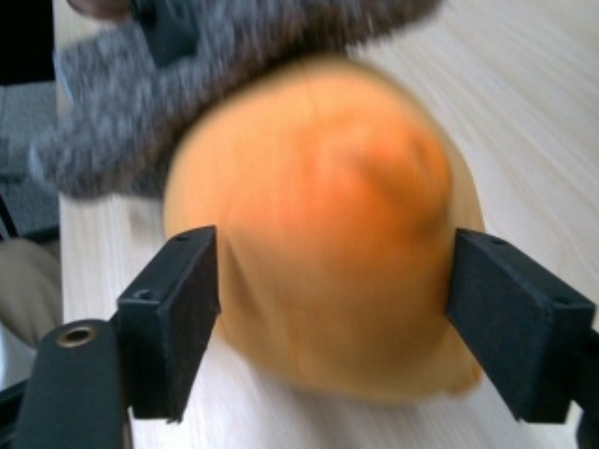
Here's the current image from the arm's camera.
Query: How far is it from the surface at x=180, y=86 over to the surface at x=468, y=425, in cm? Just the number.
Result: 17.0
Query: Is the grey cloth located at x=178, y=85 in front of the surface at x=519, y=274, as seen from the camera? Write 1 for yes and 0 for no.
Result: 0
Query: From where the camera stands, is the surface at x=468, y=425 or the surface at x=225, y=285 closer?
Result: surface at x=225, y=285
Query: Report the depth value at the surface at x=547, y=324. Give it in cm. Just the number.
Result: 6.7
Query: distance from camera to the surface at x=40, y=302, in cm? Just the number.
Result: 29.7
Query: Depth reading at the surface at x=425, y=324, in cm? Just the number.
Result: 10.0
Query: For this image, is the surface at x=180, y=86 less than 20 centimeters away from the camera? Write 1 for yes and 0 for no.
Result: 1
